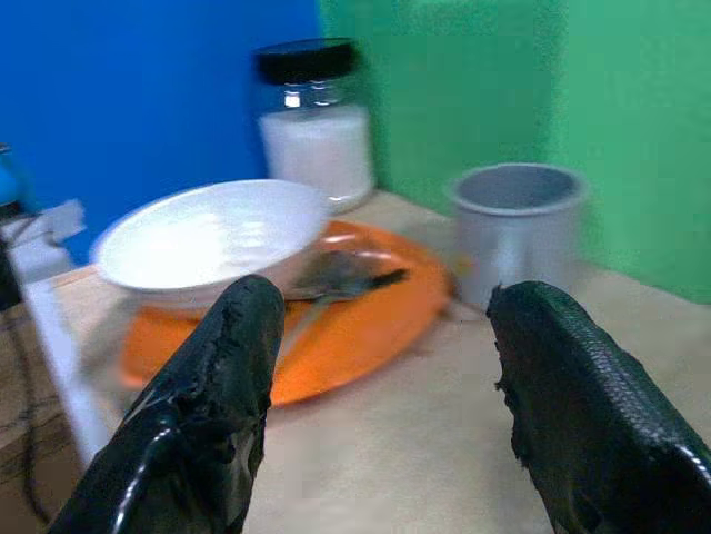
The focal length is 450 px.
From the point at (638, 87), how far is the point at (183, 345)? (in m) 0.302 meters
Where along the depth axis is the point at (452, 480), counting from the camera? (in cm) It's about 21.7 centimeters away.
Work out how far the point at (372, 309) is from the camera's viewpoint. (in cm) 31.9 centimeters, roughly.
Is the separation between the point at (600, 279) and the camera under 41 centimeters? Yep.
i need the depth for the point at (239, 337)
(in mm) Looks like 75 millimeters.
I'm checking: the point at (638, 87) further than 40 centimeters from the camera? Nope.
